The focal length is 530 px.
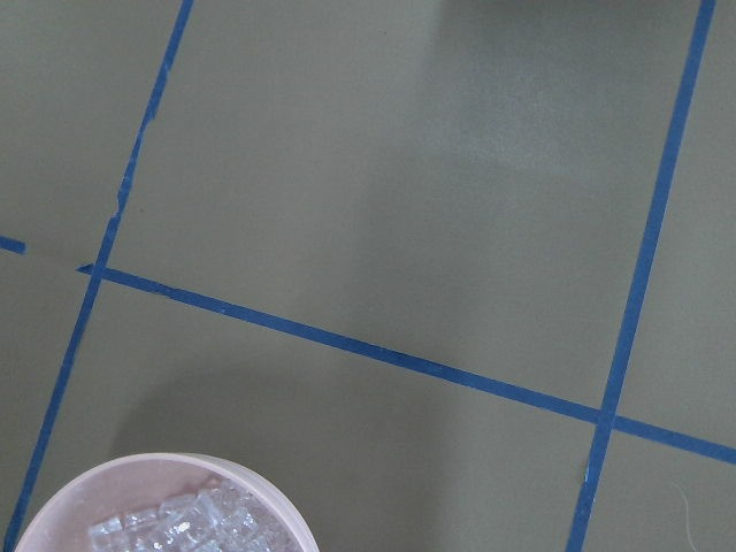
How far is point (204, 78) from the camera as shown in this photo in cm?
44.4

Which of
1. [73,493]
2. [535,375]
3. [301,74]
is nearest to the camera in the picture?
[73,493]

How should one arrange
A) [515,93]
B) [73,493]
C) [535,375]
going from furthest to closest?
[515,93] → [535,375] → [73,493]

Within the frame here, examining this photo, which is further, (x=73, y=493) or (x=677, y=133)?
(x=677, y=133)

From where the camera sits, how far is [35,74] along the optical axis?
18.39 inches

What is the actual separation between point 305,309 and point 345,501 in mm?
143

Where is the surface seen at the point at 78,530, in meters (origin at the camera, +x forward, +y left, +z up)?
(0.353, 0.194, -0.171)

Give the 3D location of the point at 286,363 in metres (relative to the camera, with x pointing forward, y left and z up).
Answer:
(0.405, 0.063, -0.068)

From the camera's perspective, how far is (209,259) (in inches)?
16.67

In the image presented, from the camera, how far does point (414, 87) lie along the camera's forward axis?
417 millimetres

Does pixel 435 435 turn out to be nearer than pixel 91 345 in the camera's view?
Yes

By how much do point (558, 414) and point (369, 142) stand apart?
246 mm

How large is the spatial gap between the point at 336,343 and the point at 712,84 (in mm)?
336

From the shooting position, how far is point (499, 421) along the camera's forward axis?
1.244 feet

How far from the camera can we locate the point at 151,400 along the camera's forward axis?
0.42 metres

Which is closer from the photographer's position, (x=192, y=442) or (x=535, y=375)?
(x=535, y=375)

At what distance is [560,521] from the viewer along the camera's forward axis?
1.200 ft

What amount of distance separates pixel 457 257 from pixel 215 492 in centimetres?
24.2

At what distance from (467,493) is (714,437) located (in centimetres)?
17.2

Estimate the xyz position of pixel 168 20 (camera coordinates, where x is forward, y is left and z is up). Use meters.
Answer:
(0.455, 0.172, 0.218)

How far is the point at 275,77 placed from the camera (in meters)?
0.43

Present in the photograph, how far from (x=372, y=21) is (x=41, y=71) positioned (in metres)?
0.29

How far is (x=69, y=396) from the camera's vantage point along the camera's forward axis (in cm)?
42.5
